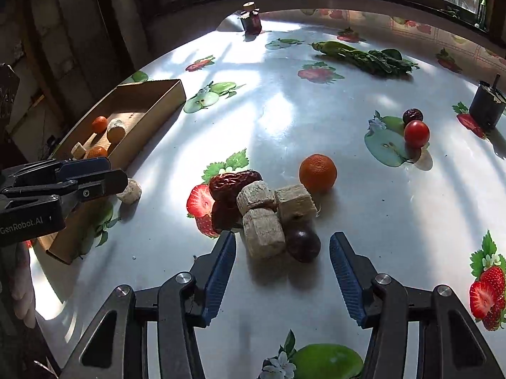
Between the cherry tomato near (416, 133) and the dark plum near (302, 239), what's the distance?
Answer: ~16.1 centimeters.
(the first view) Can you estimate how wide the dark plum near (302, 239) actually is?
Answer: ~2.2 centimeters.
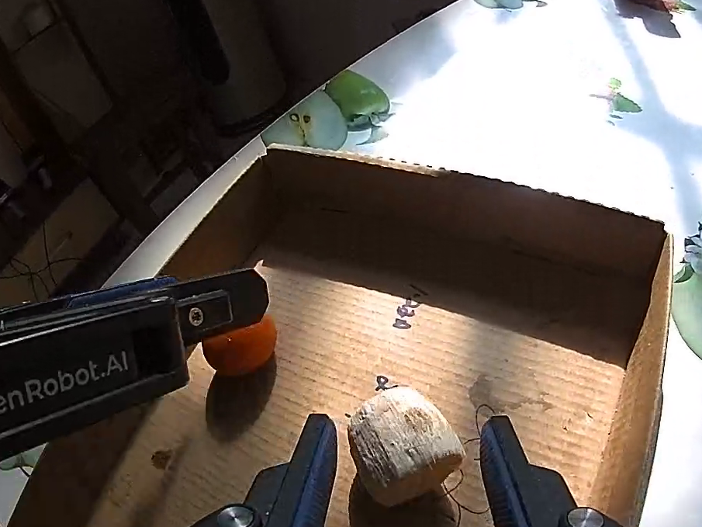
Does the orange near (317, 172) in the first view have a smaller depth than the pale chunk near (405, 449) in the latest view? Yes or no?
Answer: No.
